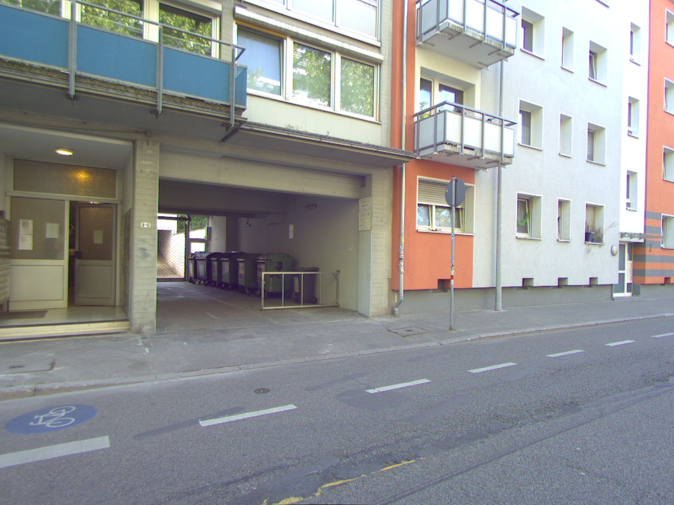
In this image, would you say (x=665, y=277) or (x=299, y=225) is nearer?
(x=299, y=225)

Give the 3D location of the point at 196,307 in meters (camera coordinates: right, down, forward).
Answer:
(-3.49, 1.30, 10.16)

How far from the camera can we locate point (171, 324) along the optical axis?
7.93 meters

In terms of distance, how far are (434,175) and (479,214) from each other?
78.1 inches

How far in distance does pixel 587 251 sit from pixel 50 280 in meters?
16.3

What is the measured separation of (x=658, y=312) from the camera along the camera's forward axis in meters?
12.7

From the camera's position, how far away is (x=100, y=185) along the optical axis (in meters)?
9.17

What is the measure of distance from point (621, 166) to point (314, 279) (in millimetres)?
12953

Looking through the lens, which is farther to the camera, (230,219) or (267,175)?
(230,219)

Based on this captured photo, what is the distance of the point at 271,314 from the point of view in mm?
9246

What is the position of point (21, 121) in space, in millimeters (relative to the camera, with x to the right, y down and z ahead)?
(-4961, -1983, 6394)

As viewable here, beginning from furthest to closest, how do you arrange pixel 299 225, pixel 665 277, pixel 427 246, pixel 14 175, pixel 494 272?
pixel 665 277 → pixel 299 225 → pixel 494 272 → pixel 427 246 → pixel 14 175

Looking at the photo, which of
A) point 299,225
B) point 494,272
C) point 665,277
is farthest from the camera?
point 665,277

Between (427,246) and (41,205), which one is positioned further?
(427,246)

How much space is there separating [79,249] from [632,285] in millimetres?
19806

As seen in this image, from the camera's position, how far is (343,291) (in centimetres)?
1132

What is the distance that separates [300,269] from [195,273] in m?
10.1

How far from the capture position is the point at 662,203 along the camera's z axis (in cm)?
1813

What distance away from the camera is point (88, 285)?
9.36 m

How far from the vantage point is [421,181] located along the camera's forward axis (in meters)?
11.2

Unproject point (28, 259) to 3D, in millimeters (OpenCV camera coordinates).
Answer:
(-6456, 137, 8476)

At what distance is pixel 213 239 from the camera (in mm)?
20443

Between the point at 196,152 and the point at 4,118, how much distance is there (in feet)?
10.1
